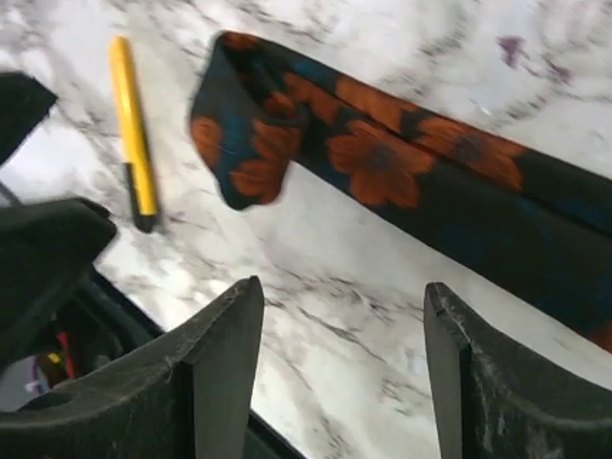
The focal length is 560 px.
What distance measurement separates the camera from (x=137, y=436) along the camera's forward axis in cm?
7.2

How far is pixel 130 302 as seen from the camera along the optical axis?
0.367m

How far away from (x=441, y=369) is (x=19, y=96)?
4.95 inches

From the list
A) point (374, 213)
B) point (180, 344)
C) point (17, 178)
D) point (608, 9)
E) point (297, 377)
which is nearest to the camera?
point (180, 344)

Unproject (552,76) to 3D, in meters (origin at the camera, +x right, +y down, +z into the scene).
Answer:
(0.072, -0.045, 0.156)

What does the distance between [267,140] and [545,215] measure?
0.284 feet

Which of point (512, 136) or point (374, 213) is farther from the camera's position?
point (374, 213)

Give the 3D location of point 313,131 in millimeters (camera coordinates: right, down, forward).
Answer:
(3, -37, 212)

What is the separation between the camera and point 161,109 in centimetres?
29.2

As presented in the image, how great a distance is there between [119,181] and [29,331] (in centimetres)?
23.4

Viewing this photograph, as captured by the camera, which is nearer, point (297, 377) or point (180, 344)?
point (180, 344)

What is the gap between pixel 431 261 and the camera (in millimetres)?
200

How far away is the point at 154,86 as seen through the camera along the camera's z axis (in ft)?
0.959

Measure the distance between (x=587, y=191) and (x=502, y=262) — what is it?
32mm

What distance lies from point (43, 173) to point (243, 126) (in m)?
0.277

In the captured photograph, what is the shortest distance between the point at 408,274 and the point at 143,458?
14.7 centimetres

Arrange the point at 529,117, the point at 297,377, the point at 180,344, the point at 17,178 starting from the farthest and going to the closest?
the point at 17,178 > the point at 297,377 > the point at 529,117 > the point at 180,344

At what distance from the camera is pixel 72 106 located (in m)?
0.355

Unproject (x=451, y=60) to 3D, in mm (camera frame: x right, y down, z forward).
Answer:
(47, -55, 177)

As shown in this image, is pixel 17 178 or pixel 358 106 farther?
pixel 17 178

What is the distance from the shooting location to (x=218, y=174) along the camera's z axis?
0.188 metres

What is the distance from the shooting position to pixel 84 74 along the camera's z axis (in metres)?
0.336

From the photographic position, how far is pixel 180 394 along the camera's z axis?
3.49 inches
